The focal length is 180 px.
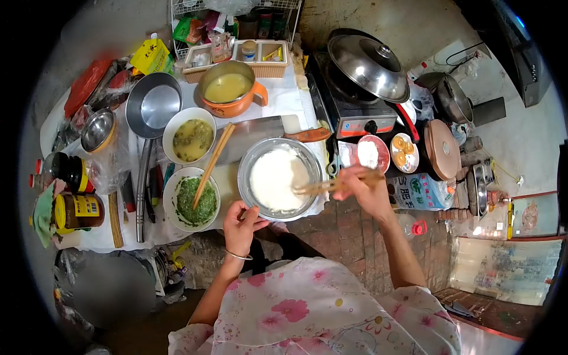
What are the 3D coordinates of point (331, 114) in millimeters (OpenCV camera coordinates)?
(122, -243, 581)

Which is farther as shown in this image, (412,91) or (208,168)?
(412,91)

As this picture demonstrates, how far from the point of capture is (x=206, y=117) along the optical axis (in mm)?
381

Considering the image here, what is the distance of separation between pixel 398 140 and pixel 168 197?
844 mm

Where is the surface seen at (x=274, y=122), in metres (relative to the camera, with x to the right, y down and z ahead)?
(-0.056, -0.162, 0.446)

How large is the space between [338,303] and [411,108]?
92.7 centimetres

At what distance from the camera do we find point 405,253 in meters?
0.276

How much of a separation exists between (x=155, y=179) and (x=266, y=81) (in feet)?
1.374

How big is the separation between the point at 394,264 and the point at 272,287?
24.3 centimetres

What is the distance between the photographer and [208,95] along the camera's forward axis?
39.7 centimetres

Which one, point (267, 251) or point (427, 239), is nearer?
point (267, 251)

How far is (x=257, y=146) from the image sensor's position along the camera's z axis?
0.384 meters

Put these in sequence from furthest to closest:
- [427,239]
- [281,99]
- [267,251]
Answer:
[427,239]
[267,251]
[281,99]

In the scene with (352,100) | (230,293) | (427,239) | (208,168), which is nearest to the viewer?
(230,293)

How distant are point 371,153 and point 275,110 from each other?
0.416m

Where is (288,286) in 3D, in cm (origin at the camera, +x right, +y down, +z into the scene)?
(-1.5, 19.5, 31.4)

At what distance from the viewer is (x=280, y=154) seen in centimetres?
42.7

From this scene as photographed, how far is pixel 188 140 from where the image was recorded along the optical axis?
1.217 feet

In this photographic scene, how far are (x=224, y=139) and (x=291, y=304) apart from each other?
0.323 metres

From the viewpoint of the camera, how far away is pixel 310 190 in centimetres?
42.2

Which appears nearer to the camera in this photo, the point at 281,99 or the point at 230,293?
the point at 230,293

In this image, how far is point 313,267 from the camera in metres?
0.344

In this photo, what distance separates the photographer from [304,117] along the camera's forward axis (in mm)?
482
